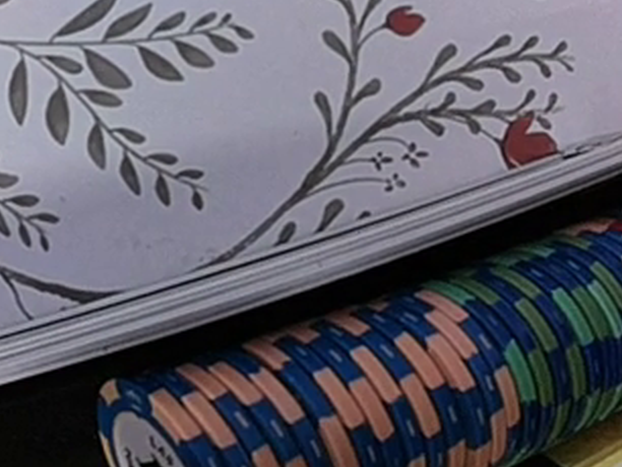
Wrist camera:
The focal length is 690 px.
[request] please estimate depth for the surface at (185, 63)
a. 0.092 m b. 0.133 m c. 0.063 m
[reply] b
[request] Report the depth value at the surface at (356, 11).
a. 0.142 m b. 0.066 m c. 0.209 m d. 0.097 m
[reply] a
[request] what is distance of the surface at (572, 258) to the camera
a. 0.119 m b. 0.177 m
[reply] a
[request] I'd like the distance from the camera to the surface at (618, 25).
a. 0.103 m b. 0.163 m c. 0.259 m d. 0.065 m
[reply] b
[request] I wonder if the surface at (208, 126) is further away from the camera than the surface at (208, 427).
a. No b. Yes
[reply] b
